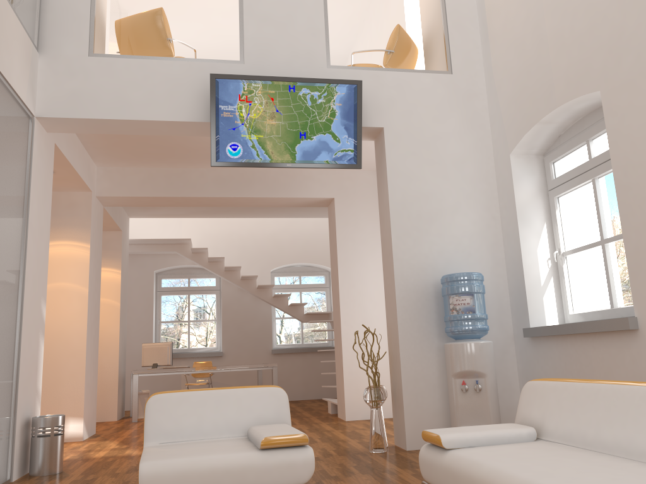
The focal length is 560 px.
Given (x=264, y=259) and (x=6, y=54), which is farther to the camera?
(x=264, y=259)

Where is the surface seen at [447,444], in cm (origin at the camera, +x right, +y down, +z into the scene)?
(62, 101, 278)

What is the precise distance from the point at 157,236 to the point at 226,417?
8178mm

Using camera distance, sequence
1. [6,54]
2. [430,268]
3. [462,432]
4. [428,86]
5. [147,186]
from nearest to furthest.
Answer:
[462,432]
[6,54]
[430,268]
[428,86]
[147,186]

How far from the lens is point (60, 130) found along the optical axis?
17.0 feet

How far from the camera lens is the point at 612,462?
7.39 feet

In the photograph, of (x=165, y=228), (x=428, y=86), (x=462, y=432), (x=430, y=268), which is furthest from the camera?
(x=165, y=228)

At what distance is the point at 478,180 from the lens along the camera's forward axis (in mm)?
5505

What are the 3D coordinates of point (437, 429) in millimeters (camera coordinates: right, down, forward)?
(610, 1000, 2981)

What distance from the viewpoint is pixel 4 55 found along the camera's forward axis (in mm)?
4190

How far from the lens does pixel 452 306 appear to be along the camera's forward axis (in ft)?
15.8

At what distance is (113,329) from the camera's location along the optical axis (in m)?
8.86

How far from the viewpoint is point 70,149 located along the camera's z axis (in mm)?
6016

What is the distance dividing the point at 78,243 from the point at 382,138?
13.1 ft

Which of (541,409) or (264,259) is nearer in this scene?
(541,409)

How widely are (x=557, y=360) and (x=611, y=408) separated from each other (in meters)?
2.18

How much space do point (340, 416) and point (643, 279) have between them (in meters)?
4.81

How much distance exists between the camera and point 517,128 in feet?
16.9

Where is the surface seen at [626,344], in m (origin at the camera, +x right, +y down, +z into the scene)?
(2.05, 0.69, 3.78)

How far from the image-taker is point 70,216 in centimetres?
693

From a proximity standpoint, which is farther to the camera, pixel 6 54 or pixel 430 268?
pixel 430 268

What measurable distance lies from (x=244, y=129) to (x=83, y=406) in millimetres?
3887

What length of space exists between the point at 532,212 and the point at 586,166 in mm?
677
